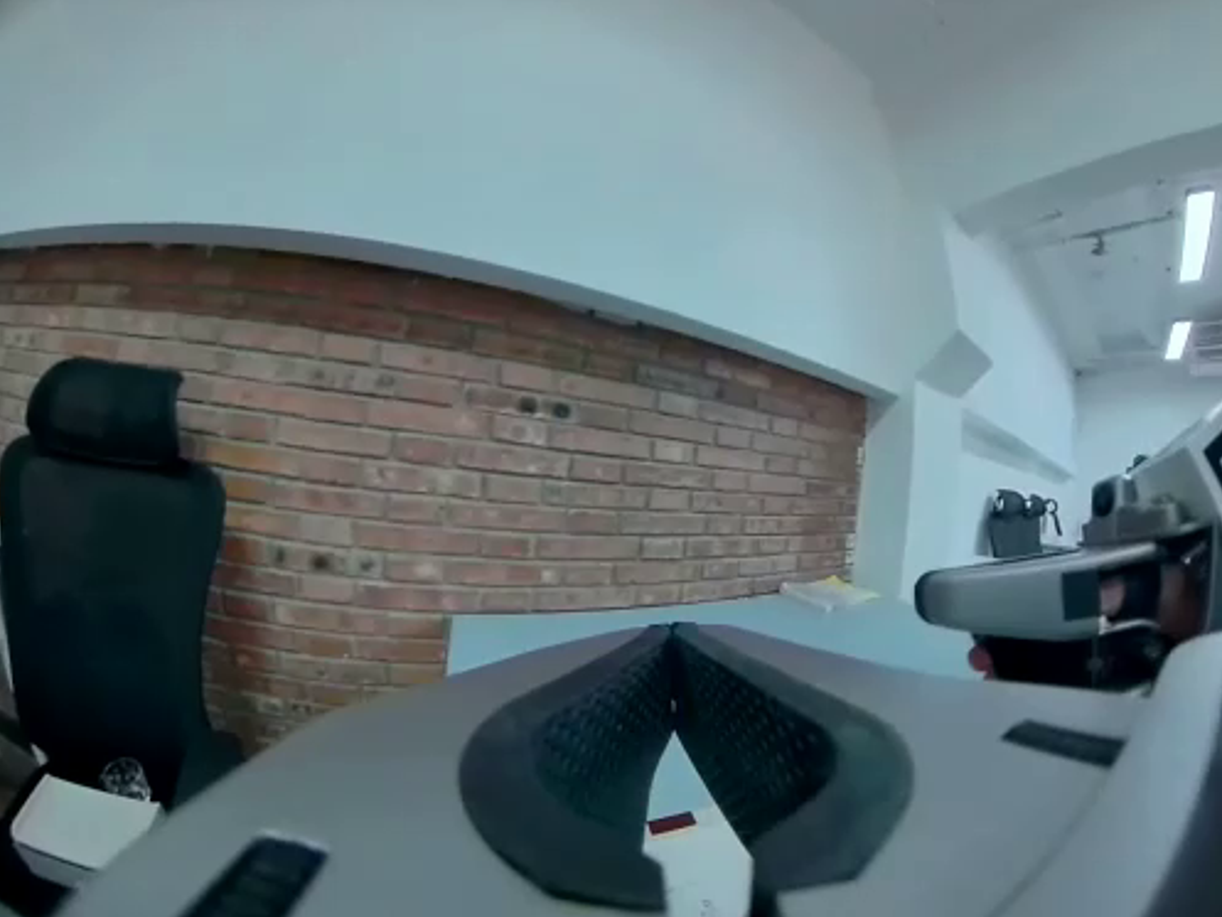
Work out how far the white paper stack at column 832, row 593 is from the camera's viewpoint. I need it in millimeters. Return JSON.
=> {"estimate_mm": 998}
